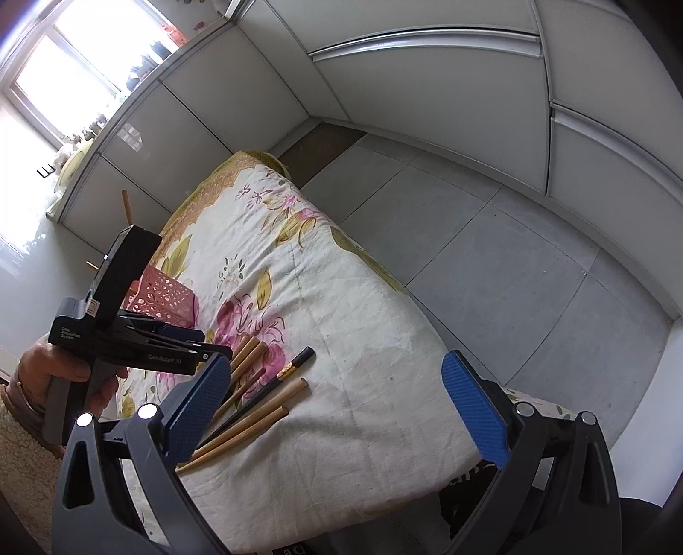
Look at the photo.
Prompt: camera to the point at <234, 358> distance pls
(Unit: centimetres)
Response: Roughly 26.2 centimetres.

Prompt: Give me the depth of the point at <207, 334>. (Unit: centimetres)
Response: Close to 31.3 centimetres.

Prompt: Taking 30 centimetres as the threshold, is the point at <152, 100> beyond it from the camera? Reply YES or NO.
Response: YES

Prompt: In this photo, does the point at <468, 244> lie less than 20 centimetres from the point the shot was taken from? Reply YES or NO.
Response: NO

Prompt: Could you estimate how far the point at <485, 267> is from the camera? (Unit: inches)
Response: Its depth is about 19.0 inches.

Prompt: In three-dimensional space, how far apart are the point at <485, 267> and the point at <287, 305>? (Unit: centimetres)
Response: I get 42.6 centimetres.

